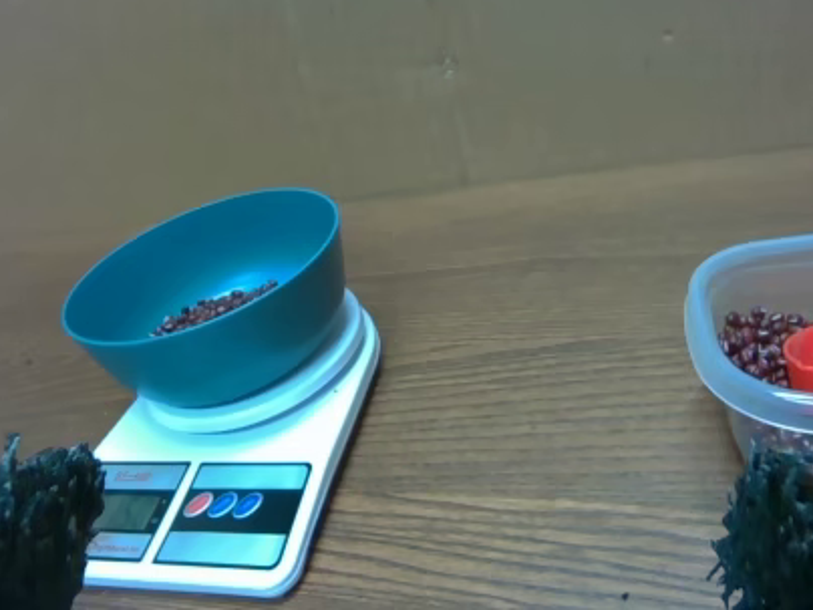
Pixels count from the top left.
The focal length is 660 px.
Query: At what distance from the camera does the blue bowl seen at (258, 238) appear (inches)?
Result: Somewhere near 18.3 in.
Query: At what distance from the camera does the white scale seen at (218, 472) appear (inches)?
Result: Somewhere near 13.5 in.
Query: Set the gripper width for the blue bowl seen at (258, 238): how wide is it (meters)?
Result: roughly 0.137 m
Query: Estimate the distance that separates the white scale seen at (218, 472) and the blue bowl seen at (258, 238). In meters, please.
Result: The distance is about 0.175 m.
